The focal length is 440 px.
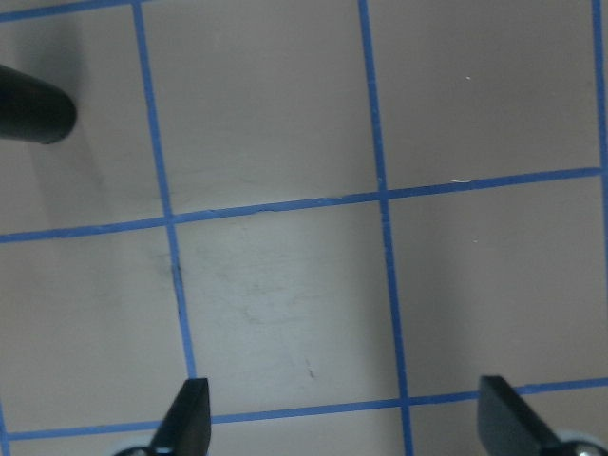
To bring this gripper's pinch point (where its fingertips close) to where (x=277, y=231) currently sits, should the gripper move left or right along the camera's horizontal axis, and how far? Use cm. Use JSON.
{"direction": "left", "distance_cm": 4.6}

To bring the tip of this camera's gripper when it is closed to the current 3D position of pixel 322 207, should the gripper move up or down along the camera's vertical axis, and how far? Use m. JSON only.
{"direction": "up", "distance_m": 0.080}

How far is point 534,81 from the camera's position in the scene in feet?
1.533

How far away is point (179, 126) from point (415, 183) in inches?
10.51

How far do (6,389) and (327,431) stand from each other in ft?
1.259

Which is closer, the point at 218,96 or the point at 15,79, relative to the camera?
the point at 15,79

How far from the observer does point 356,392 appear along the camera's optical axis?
19.96 inches

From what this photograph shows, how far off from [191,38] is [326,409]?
1.451 ft

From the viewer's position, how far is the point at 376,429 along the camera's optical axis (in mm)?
511

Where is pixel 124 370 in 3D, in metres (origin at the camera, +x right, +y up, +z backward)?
(-0.214, -0.167, -0.512)

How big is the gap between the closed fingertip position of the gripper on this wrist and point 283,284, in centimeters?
33.9

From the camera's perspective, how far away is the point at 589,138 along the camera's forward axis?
47.2 cm

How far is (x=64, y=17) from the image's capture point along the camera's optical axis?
0.474 m

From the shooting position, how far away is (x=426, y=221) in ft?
1.592

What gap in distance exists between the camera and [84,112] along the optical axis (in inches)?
19.06

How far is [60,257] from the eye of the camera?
50.1cm

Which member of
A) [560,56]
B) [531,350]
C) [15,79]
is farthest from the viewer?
[531,350]

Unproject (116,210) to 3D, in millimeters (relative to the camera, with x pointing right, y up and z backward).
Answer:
(-215, 19, -494)

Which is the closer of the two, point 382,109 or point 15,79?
point 15,79

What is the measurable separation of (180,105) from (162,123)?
27 millimetres

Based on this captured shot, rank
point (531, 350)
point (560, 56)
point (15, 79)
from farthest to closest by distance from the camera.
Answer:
point (531, 350)
point (560, 56)
point (15, 79)

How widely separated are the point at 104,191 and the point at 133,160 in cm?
4.8

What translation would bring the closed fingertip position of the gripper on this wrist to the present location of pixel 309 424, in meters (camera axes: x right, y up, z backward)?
(-0.011, -0.171, -0.352)

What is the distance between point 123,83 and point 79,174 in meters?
0.113

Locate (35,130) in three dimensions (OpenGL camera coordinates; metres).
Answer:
(-0.267, 0.095, -0.429)

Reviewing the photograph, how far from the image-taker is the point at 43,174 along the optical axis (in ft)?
1.615
